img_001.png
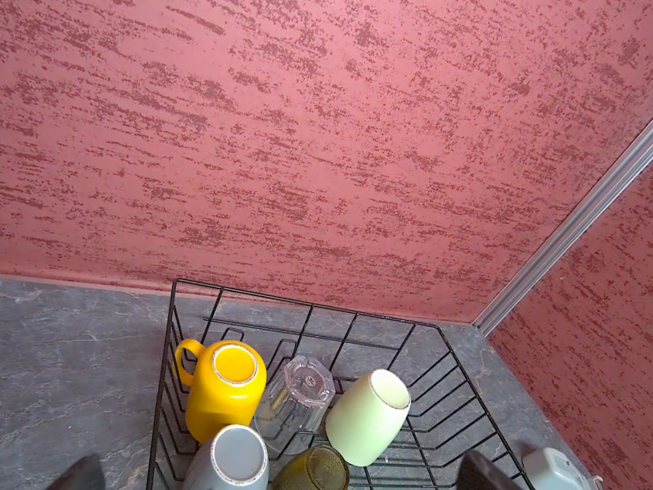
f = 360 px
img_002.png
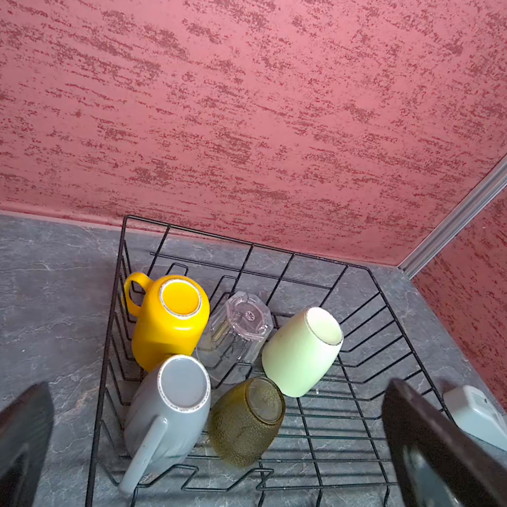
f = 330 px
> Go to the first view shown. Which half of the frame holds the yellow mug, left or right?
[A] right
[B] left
B
